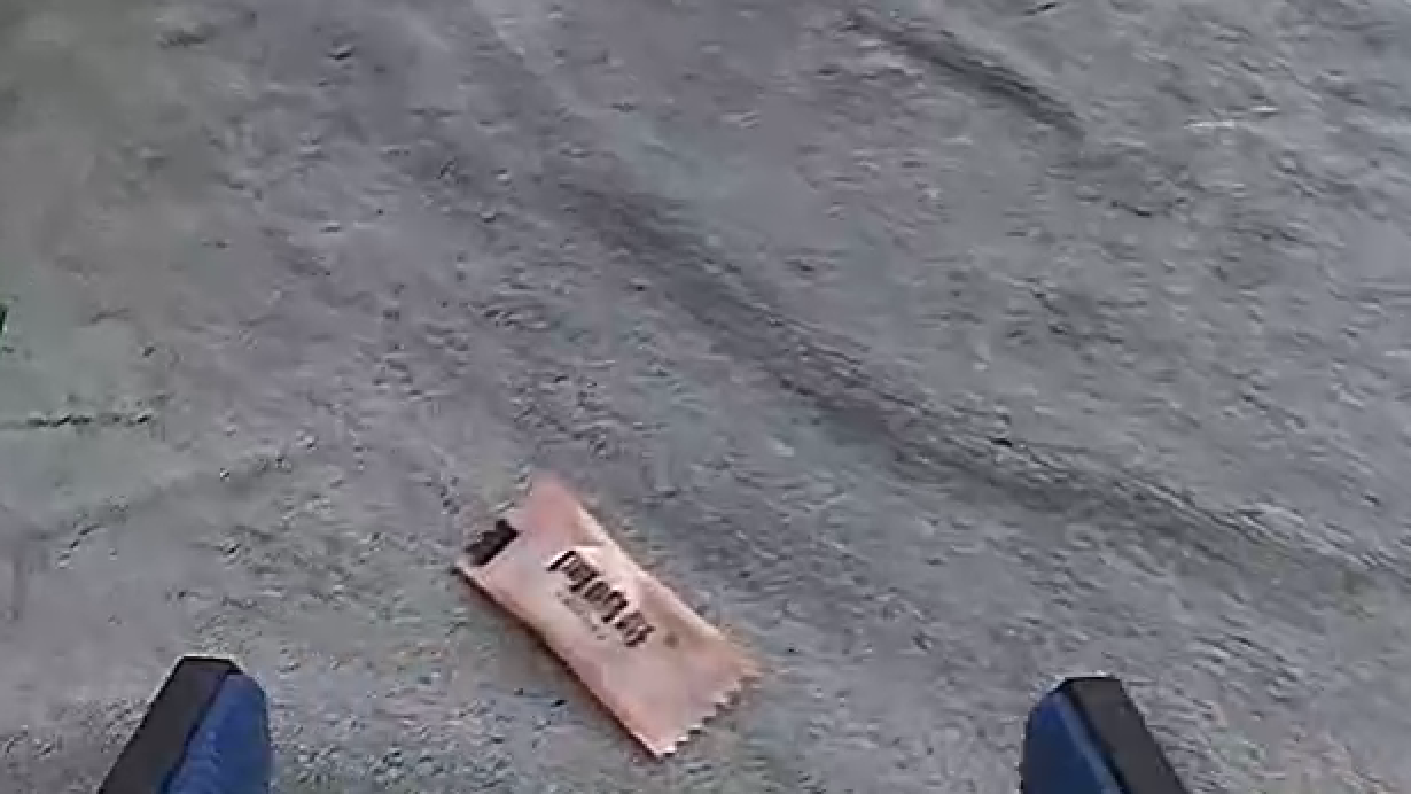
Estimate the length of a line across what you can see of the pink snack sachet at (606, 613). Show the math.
True size ≈ 4.9 cm
Edges: (503, 515), (710, 713)
Size in pixels = √((710 - 503)² + (713 - 515)²) = 286 px
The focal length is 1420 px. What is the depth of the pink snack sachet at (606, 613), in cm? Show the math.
Depth = focal length × true size / size in pixels = 1420 × 4.9 / 286 = 24.3 cm
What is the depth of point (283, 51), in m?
0.30
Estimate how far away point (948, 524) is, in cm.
24.0
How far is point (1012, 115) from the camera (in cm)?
29.0
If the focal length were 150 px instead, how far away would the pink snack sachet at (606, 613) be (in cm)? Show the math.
Depth = focal length × true size / size in pixels = 150 × 4.9 / 286 = 2.6 cm
